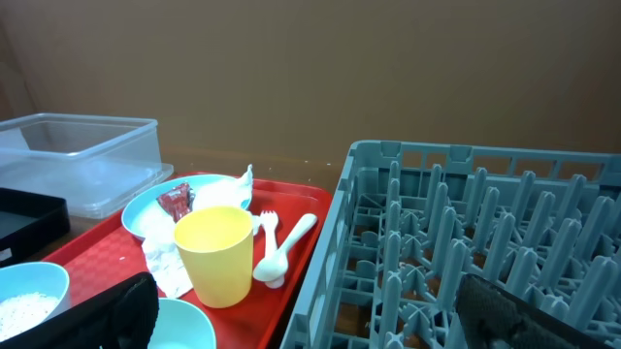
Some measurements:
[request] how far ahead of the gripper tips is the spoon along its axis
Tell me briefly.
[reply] 19.2 centimeters more.
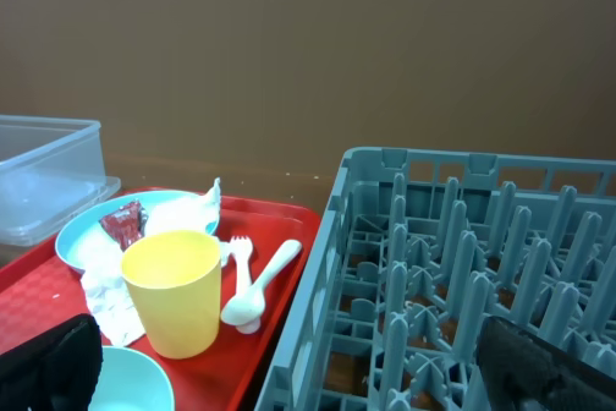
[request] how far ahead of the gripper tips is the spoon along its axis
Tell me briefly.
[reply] 19.6 centimeters more.
